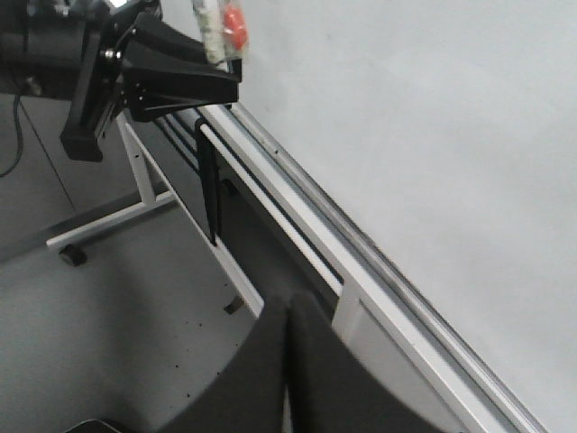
Input: What depth would a depth sensor at the camera report for the point at x=253, y=339?
Output: Approx. 8.7 cm
Input: the point at x=302, y=352 further from lens than the point at x=389, y=137
Output: No
Input: From the camera's point of view, which is nearer: the point at x=485, y=317 or the point at x=68, y=238?
Output: The point at x=485, y=317
Input: How far from the camera would you say the point at x=81, y=264 is?
Output: Approx. 126.7 cm
Input: How far is the point at x=389, y=137 away from the point at x=253, y=339?
Output: Approx. 20.7 cm
Input: How much distance separates the camera from the point at x=110, y=335?
Output: Approx. 113.5 cm
Input: dist the point at x=302, y=352 to the point at x=110, y=335?
Output: Approx. 118.9 cm
Input: How much is the distance from the point at x=81, y=264 to the point at x=68, y=238?
Output: Approx. 8.4 cm
